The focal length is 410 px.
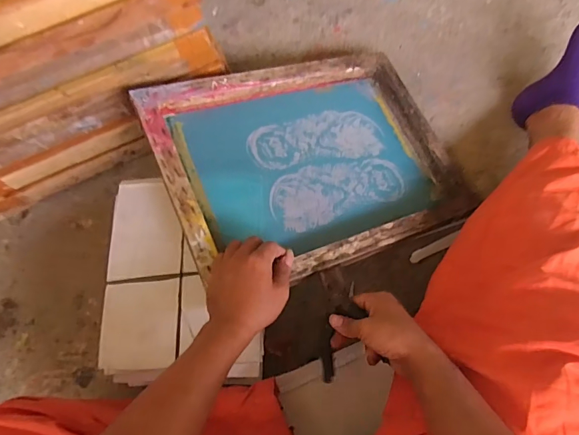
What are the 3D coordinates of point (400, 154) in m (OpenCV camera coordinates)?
(0.202, -0.112, 0.720)

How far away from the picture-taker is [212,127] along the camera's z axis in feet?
2.237

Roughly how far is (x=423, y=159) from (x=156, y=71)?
0.457 m

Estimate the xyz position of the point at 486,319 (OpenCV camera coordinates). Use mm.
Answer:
(241, 125, 462)

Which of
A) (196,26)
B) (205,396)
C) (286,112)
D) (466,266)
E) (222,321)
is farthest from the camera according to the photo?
(286,112)

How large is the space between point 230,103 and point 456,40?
46.2cm

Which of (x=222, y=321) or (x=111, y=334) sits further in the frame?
(x=111, y=334)

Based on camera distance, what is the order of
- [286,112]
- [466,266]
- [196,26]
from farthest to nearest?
[286,112] > [196,26] > [466,266]

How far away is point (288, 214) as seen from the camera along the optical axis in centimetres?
63.2

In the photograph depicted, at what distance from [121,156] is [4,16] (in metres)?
0.277

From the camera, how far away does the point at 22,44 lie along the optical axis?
1.827 feet

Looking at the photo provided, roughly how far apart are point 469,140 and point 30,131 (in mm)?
721

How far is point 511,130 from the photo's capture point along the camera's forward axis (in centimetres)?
71.3

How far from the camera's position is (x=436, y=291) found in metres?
0.547

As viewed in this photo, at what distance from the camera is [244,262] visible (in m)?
0.499

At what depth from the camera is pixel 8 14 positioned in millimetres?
531

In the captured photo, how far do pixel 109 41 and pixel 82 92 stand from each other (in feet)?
0.328

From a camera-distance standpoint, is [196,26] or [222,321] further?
[196,26]

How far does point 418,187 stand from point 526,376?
14.79 inches

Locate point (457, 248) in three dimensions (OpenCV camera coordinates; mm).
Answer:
(252, 47, 576)

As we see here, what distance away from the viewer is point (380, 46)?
81.1 centimetres

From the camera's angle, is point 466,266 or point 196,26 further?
point 196,26

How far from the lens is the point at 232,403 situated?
0.548 meters
